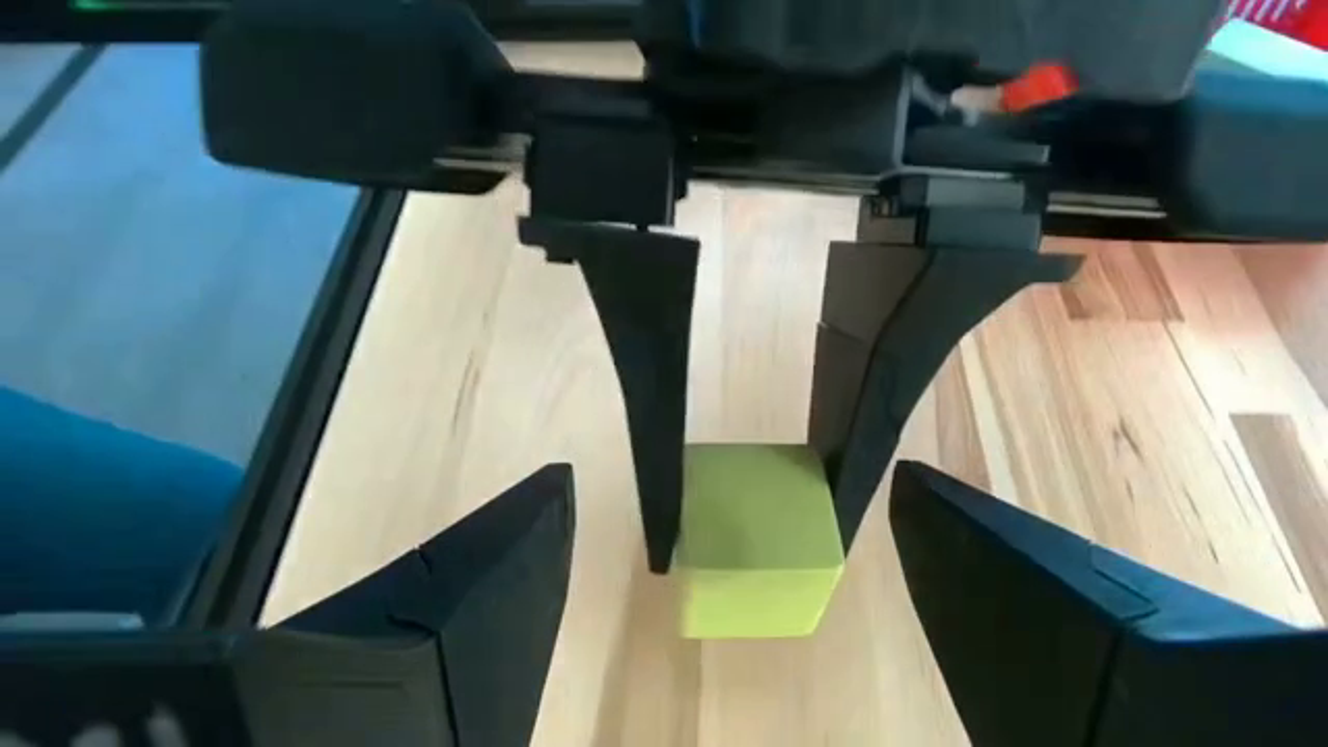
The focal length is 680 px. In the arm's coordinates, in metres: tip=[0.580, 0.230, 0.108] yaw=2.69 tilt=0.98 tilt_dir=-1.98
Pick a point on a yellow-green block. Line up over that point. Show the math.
Yellow-green block: pixel (758, 559)
Spot straight below the gripper: (740, 543)
Error right in the image ≈ 0.003 m
Error up in the image ≈ -0.003 m
Image right, in the arm's axes = (cos(yaw), sin(yaw)) = (cos(2.69), sin(2.69)) = (-0.900, 0.436)
Image up, in the arm's axes = (-sin(yaw), cos(yaw)) = (-0.436, -0.900)
Move = error right × image right + error up × image up = 0.003 × (-0.900, 0.436) + (-0.003) × (-0.436, -0.900) = (-0.001, 0.004) m
New position = tip + move = (0.580, 0.230) + (-0.001, 0.004) = (0.579, 0.234) m
Length of the move = √((-0.001)² + 0.004²) = 0.004 m
Lined up before the move (within 0.02 m)? 0.004 < 0.02, so yes
